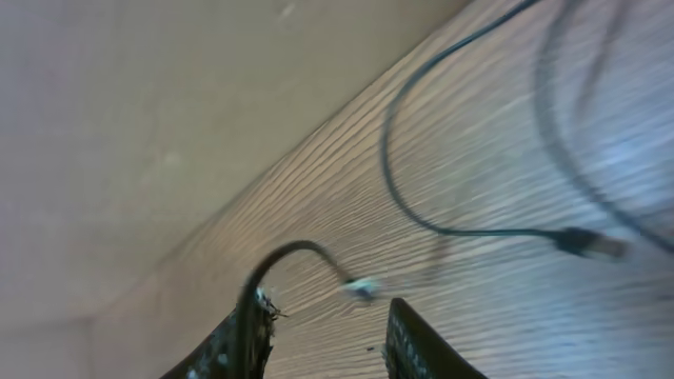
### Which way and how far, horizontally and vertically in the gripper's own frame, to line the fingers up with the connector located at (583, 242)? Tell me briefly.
You'd move 5.5 in to the right and 1.4 in down.

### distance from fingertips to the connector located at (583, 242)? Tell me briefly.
Approximately 6.6 in.

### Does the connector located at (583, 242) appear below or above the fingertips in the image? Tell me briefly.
In the image, the connector located at (583, 242) is above the fingertips.

